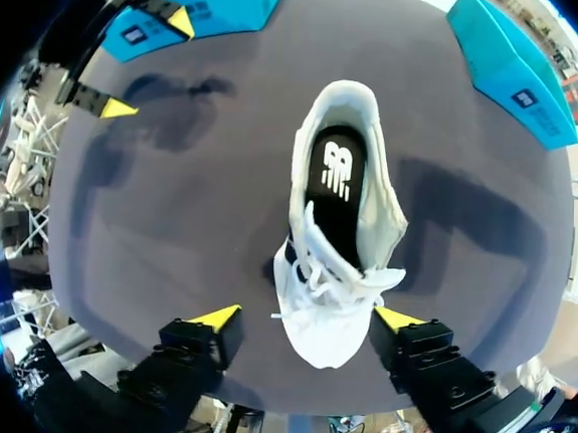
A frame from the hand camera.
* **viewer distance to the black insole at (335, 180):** 20.7 centimetres
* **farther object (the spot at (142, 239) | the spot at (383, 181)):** the spot at (142, 239)
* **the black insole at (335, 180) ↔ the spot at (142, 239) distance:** 28.3 centimetres
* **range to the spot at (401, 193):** 24.1 centimetres
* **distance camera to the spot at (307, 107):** 25.1 centimetres
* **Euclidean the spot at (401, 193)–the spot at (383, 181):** 11.0 centimetres
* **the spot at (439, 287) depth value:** 23.3 centimetres
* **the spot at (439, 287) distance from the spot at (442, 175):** 16.2 centimetres
